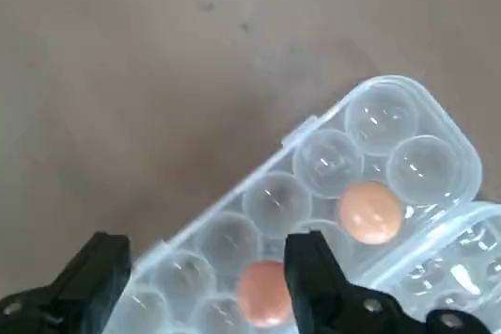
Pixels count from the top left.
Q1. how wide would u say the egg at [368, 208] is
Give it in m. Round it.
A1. Close to 0.04 m.

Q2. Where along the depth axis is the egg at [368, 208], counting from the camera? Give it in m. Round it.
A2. I'd estimate 0.24 m.

